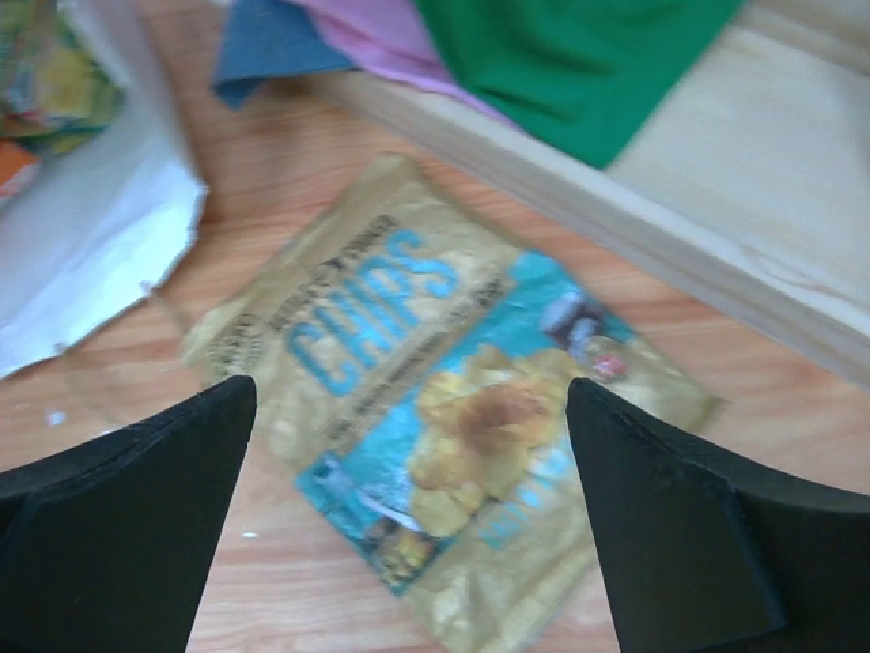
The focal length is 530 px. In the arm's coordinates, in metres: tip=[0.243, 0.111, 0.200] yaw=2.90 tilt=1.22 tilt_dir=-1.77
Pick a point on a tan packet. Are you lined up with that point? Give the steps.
Tan packet: pixel (412, 346)
Going straight down, the gripper lands at: (453, 457)
Error right in the picture: about -0.023 m
Error up in the picture: about 0.065 m
Picture right, in the arm's axes = (cos(yaw), sin(yaw)) = (cos(2.90), sin(2.90)) = (-0.971, 0.239)
Picture up, in the arm's axes = (-sin(yaw), cos(yaw)) = (-0.239, -0.971)
Move = error right * picture right + error up * picture up = -0.023 * (-0.971, 0.239) + 0.065 * (-0.239, -0.971) = (0.007, -0.069) m
Goal = tip + move = (0.243, 0.111) + (0.007, -0.069) = (0.250, 0.042) m
Length of the move = sqrt(0.007^2 + (-0.069)^2) = 0.069 m
Lined up (within 0.02 m)? 0.069 >= 0.02, so no
